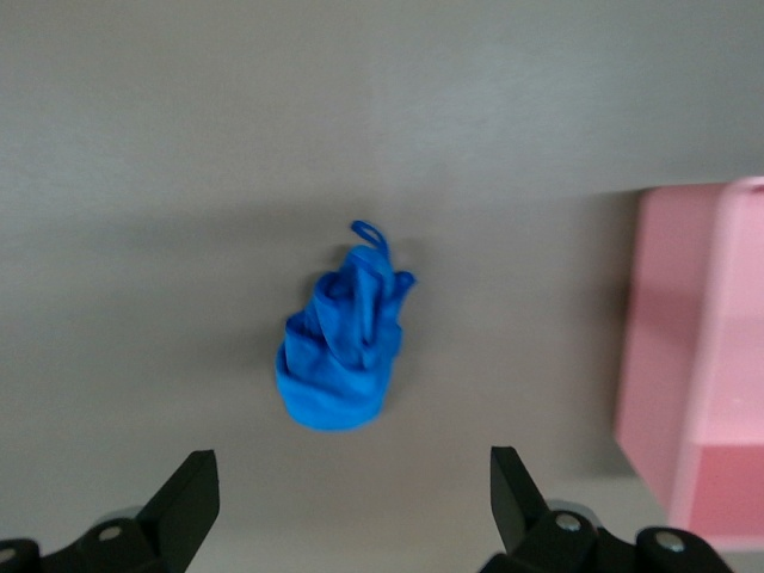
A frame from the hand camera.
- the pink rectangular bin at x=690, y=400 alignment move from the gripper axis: 20.5 cm to the right, 2.5 cm down
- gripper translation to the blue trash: 1.8 cm to the left, 0.1 cm up, 15.7 cm forward
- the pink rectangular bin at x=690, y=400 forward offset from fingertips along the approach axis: 12.1 cm
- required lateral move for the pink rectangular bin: right
